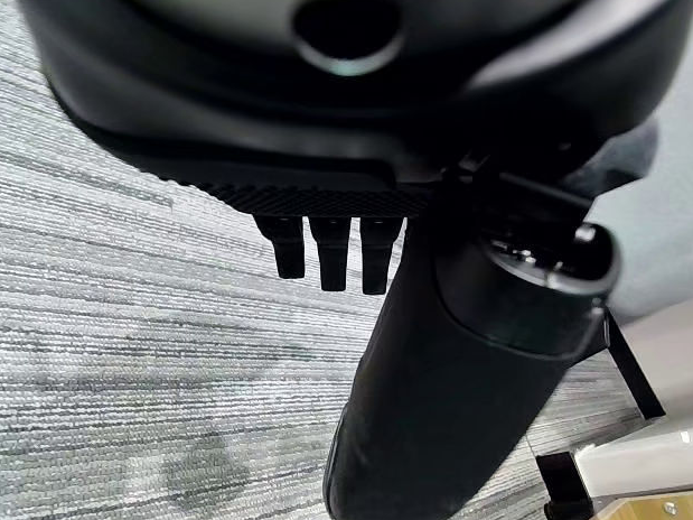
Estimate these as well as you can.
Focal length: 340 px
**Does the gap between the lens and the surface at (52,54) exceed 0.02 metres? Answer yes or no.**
yes

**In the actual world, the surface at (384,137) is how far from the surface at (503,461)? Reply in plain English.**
The distance from the surface at (384,137) to the surface at (503,461) is 0.07 metres.

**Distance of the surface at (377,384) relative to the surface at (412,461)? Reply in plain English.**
The estimated distance from the surface at (377,384) to the surface at (412,461) is 0.02 metres.

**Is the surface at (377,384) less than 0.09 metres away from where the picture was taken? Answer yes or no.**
yes

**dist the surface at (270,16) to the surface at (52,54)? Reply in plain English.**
The actual distance between the surface at (270,16) and the surface at (52,54) is close to 0.03 metres.

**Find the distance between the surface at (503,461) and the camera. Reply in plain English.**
The z-distance from the camera to the surface at (503,461) is 0.07 metres.

